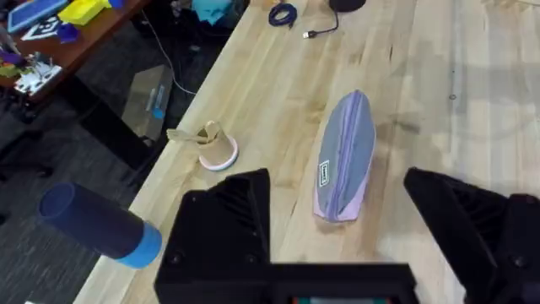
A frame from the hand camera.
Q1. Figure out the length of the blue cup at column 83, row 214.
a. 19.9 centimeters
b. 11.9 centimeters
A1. a

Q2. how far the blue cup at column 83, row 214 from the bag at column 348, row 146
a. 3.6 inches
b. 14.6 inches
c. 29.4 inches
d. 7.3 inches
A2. b

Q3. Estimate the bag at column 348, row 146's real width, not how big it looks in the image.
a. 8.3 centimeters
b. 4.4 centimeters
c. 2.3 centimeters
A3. a

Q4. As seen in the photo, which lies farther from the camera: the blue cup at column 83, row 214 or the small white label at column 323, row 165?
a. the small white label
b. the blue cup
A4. a

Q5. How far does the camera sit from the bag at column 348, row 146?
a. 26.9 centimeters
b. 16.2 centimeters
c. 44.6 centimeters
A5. c

